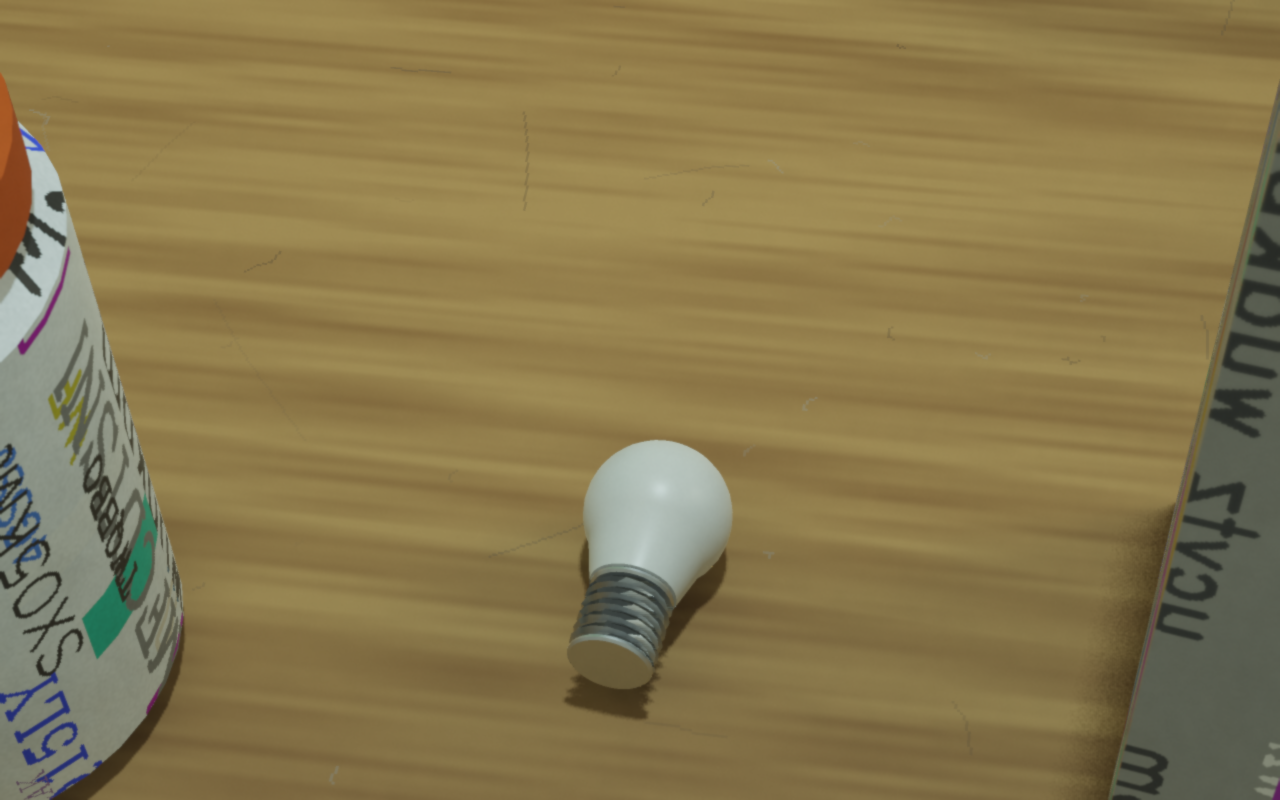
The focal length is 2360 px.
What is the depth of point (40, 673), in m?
0.332
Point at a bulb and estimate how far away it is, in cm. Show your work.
Location: (644, 555)
Edges: (638, 686), (666, 441)
Apparent size = √((666 - 638)² + (686 - 441)²) = 247 px
Real size ≈ 3.9 cm
Depth = focal length · real size / apparent size = 2360 · 3.9 / 247 = 37.3 cm
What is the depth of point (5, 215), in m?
0.290
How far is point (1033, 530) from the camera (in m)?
0.386
